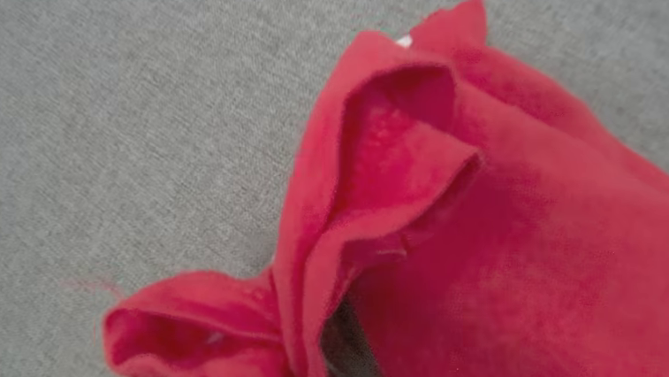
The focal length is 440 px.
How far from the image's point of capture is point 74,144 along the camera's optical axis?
0.444ft

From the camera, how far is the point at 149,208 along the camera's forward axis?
0.127m

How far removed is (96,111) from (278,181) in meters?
0.067

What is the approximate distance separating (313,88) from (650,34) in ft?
0.310

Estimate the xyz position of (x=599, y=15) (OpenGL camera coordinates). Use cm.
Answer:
(7.4, 4.9, -13.1)

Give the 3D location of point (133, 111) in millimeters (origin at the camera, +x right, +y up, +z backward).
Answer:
(-65, 25, -135)

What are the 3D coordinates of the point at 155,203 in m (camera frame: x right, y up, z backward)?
(-0.054, -0.005, -0.127)

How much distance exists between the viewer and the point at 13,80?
0.474 ft

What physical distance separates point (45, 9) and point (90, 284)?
0.337ft

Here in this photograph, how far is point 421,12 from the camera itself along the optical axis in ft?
0.442

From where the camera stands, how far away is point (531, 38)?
130 mm

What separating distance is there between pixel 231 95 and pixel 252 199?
0.112ft

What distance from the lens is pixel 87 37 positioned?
145 millimetres

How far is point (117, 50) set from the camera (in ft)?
0.466

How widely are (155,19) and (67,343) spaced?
10.8 cm

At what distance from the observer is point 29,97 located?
0.465ft

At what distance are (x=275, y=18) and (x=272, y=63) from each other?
16 mm

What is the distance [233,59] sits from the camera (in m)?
0.136
